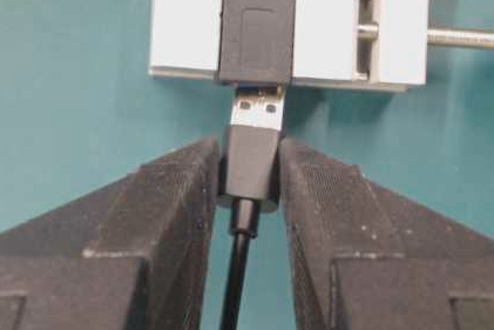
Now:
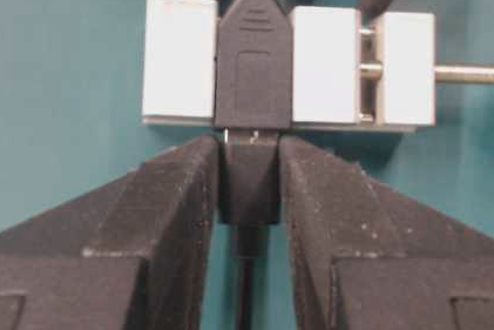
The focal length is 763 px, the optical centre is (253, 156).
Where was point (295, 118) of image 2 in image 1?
[294, 73]
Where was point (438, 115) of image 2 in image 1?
[428, 76]
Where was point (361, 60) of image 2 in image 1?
[359, 21]
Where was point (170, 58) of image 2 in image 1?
[177, 14]
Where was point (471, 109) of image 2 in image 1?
[458, 69]
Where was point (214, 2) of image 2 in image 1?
out of view
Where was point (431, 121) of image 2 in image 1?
[422, 82]
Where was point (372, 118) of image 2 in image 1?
[367, 76]
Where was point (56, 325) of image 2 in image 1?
on the gripper
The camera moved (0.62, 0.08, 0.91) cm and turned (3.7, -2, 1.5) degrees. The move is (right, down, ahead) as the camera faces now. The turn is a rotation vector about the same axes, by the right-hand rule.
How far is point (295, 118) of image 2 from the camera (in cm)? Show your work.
Same point in image 1: (294, 73)
Lens distortion: small
Corrected for the turn = (294, 73) rotated by (-3.7, 2, -1.5) degrees = (319, 121)
Shift in x = 319 - 295 = 24 px
Pixels from centre = 319 - 253 = 66 px
Depth = (focal length × move right - pixels from centre × move ahead) / shift = (763 × 0.62 - 66 × 0.91) / 24 = (473.06 - 60.06) / 24 = 413 / 24 = 17.2 cm
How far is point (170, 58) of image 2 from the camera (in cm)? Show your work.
Same point in image 1: (177, 14)
Lens distortion: small
Corrected for the turn = (177, 14) rotated by (-3.7, 2, -1.5) degrees = (201, 66)
Shift in x = 201 - 170 = 31 px
Pixels from centre = 201 - 253 = -52 px
Depth = (focal length × move right - pixels from centre × move ahead) / shift = (763 × 0.62 - (-52) × 0.91) / 31 = (473.06 - (-47.32)) / 31 = 520.38 / 31 = 16.8 cm
